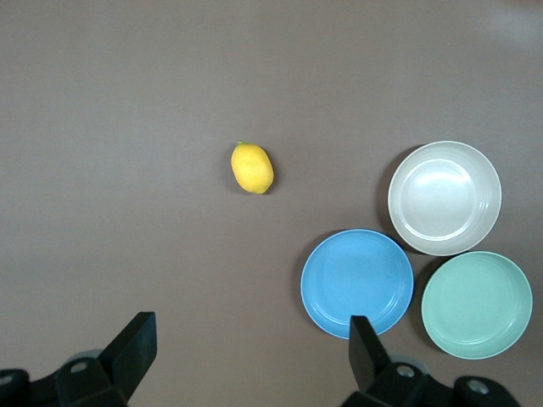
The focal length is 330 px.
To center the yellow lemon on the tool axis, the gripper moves 2.3 cm left and 9.2 cm up.
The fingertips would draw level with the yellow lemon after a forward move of 36.3 cm.
